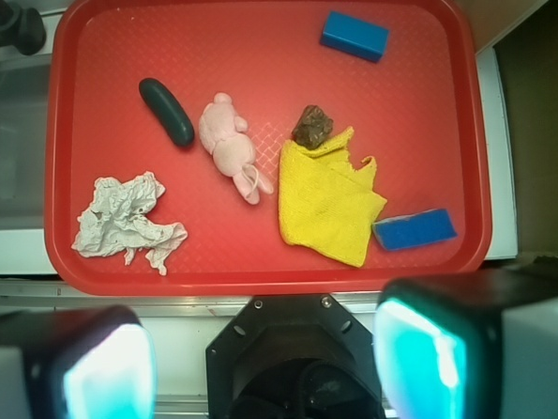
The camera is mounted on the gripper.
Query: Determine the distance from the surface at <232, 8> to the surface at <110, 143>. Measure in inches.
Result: Approximately 7.3 in.
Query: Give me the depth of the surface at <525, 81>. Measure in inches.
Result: Close to 12.3 in.
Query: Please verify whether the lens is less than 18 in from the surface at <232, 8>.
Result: Yes
